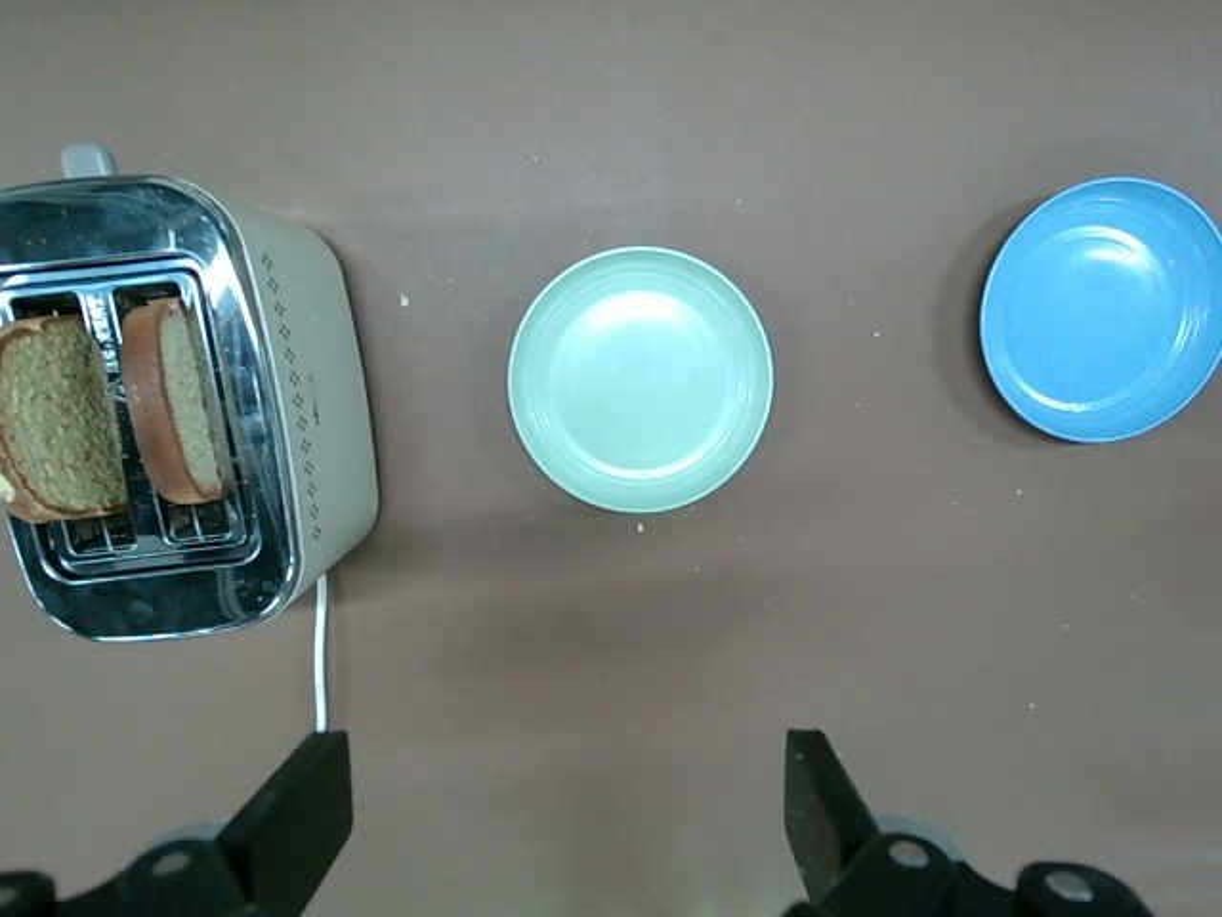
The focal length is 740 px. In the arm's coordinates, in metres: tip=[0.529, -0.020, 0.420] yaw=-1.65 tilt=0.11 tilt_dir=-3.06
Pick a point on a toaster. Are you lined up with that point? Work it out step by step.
Toaster: pixel (100, 243)
Where the gripper would land: (593, 441)
Gap right in the image: about -0.245 m
Gap up in the image: about 0.137 m
Image right, in the arm's axes = (cos(yaw), sin(yaw)) = (cos(-1.65), sin(-1.65)) = (-0.079, -0.997)
Image up, in the arm's axes = (-sin(yaw), cos(yaw)) = (0.997, -0.079)
Move = gap right * image right + gap up * image up = -0.245 * (-0.079, -0.997) + 0.137 * (0.997, -0.079) = (0.156, 0.233) m
Target = tip + move = (0.529, -0.020) + (0.156, 0.233) = (0.685, 0.213) m
Distance to move = sqrt(0.156^2 + 0.233^2) = 0.280 m
Lined up (within 0.02 m)? 0.280 >= 0.02, so no
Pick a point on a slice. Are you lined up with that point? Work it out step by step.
Slice: pixel (62, 449)
Where the gripper would land: (593, 441)
Gap right in the image: about -0.273 m
Gap up in the image: about 0.034 m
Image right, in the arm's axes = (cos(yaw), sin(yaw)) = (cos(-1.65), sin(-1.65)) = (-0.079, -0.997)
Image up, in the arm's axes = (-sin(yaw), cos(yaw)) = (0.997, -0.079)
Move = gap right * image right + gap up * image up = -0.273 * (-0.079, -0.997) + 0.034 * (0.997, -0.079) = (0.055, 0.269) m
Target = tip + move = (0.529, -0.020) + (0.055, 0.269) = (0.584, 0.249) m
Distance to move = sqrt(0.055^2 + 0.269^2) = 0.275 m
Lined up (within 0.02 m)? 0.275 >= 0.02, so no
